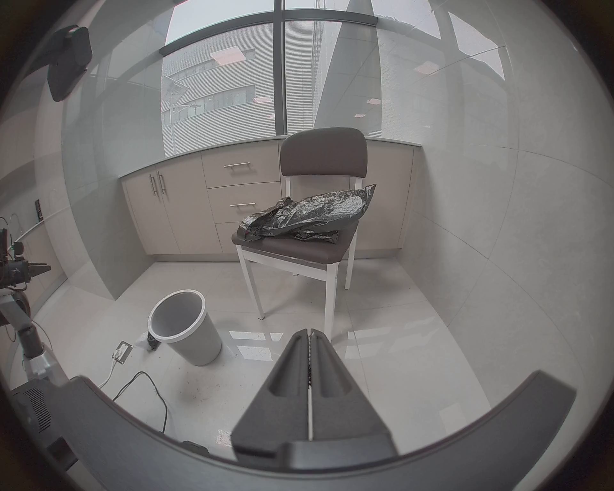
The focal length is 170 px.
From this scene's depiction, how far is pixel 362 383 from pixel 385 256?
0.87 meters

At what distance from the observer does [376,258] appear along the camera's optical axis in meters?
1.18

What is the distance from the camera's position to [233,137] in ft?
3.66

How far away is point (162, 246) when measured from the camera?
1.03 metres

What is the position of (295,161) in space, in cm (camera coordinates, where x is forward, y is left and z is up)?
(68.8, 5.4, 37.5)

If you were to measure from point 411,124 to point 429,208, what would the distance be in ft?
1.77

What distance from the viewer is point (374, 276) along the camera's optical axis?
99.5cm

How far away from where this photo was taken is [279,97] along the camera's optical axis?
37.28 inches

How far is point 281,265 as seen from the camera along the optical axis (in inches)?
19.76

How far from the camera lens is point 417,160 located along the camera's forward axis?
0.79 metres

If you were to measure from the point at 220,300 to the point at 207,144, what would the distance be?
4.127ft

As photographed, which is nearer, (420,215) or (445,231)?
(445,231)

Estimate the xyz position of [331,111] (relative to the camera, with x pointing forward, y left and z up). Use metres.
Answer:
(1.057, -0.190, 1.040)

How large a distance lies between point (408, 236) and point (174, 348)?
1.31 metres

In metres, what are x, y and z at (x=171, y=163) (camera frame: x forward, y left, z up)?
(0.760, 0.824, 0.497)

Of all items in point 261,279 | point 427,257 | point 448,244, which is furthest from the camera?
point 261,279

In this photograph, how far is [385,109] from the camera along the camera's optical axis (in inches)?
39.69

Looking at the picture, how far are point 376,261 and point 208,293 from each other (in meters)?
1.14

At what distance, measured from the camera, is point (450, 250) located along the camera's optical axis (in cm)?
62.4

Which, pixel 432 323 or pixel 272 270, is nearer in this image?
pixel 432 323

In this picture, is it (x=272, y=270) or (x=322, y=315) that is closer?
(x=322, y=315)

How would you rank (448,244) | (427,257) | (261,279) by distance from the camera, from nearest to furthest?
(448,244), (427,257), (261,279)

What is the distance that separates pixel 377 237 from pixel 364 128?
2.964ft
